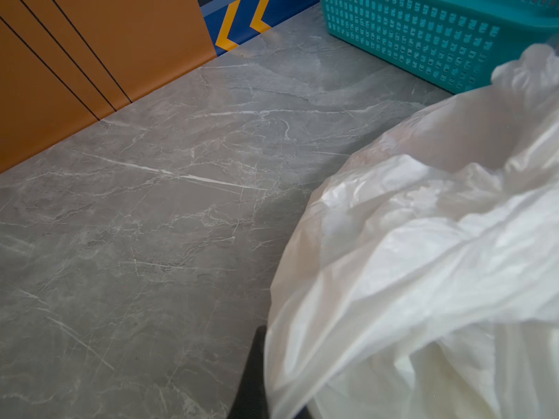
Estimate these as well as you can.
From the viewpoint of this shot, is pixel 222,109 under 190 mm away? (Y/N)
N
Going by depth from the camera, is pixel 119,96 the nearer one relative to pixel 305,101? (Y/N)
N
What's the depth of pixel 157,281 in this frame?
Roughly 268 mm
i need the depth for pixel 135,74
Roughly 447 mm
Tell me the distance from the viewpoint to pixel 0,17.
Roughly 319 mm
